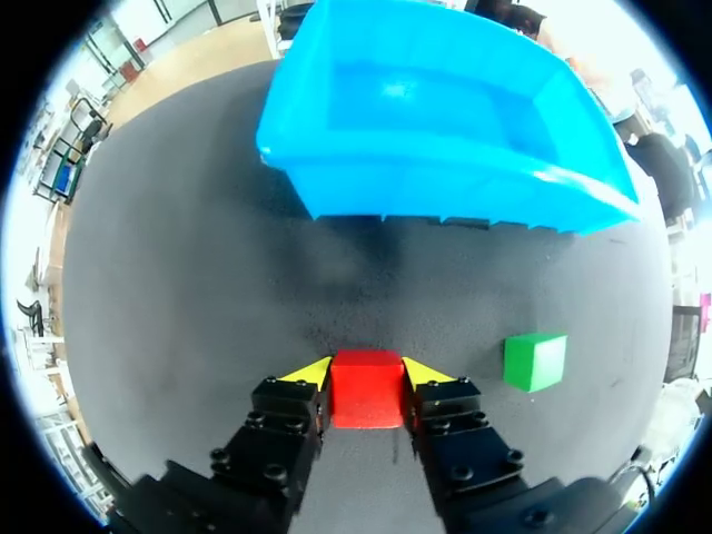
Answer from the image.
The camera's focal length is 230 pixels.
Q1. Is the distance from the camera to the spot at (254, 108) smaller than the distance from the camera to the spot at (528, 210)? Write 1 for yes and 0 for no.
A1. 0

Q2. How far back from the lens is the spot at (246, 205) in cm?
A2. It's 12.7 cm away.

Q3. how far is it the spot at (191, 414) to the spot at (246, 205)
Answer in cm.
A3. My estimate is 15.2 cm.

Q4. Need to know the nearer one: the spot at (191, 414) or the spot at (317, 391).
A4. The spot at (317, 391), it seems.

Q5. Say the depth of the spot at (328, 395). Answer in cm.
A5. Close to 8.8 cm.

